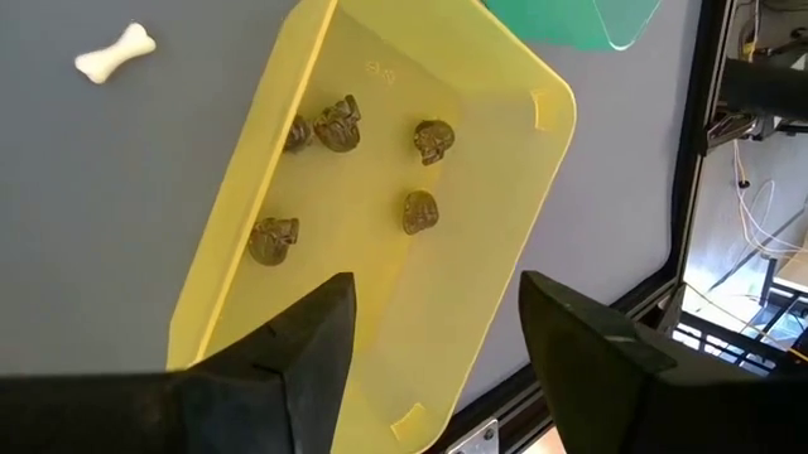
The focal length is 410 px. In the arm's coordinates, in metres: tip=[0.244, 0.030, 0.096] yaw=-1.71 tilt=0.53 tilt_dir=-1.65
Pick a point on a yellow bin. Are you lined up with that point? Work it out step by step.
Yellow bin: at (427, 61)
Where the gripper would land: (312, 203)
Gap right in the image ≈ 0.063 m
Gap up in the image ≈ 0.065 m
Image right, in the arm's axes = (cos(yaw), sin(yaw)) = (cos(-1.71), sin(-1.71)) = (-0.139, -0.990)
Image up, in the arm's axes = (-sin(yaw), cos(yaw)) = (0.990, -0.139)
Move = gap right × image right + gap up × image up = 0.063 × (-0.139, -0.990) + 0.065 × (0.990, -0.139) = (0.056, -0.071) m
New position = tip + move = (0.244, 0.030) + (0.056, -0.071) = (0.300, -0.041) m
Length of the move = √(0.056² + (-0.071)²) = 0.090 m
Lined up (within 0.02 m)? 0.090 ≥ 0.02, so no
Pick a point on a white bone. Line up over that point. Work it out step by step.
White bone: at (96, 63)
Where the gripper would land: (312, 203)
Gap right in the image ≈ -0.073 m
Gap up in the image ≈ 0.061 m
Image right, in the arm's axes = (cos(yaw), sin(yaw)) = (cos(-1.71), sin(-1.71)) = (-0.139, -0.990)
Image up, in the arm's axes = (-sin(yaw), cos(yaw)) = (0.990, -0.139)
Move = gap right × image right + gap up × image up = -0.073 × (-0.139, -0.990) + 0.061 × (0.990, -0.139) = (0.071, 0.064) m
New position = tip + move = (0.244, 0.030) + (0.071, 0.064) = (0.315, 0.094) m
Length of the move = √(0.071² + 0.064²) = 0.096 m
Lined up before the move (within 0.02 m)? 0.096 ≥ 0.02, so no
